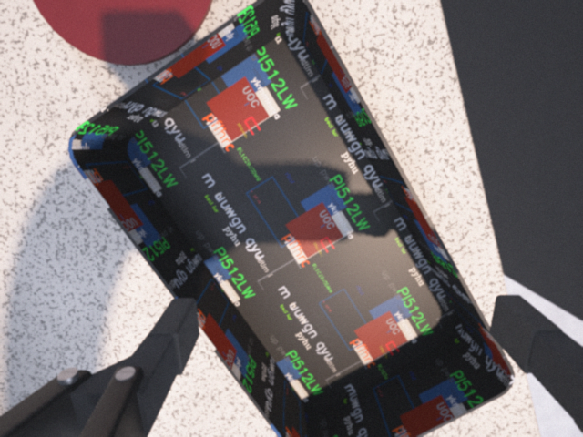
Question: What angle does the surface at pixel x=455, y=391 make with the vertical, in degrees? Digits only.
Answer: 0

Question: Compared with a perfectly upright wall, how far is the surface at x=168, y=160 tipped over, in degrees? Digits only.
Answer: 90

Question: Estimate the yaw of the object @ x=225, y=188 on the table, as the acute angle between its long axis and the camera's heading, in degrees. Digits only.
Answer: 32

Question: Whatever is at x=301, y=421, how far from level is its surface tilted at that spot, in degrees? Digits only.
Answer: 90

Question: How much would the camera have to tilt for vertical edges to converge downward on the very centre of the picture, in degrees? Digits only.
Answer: 12

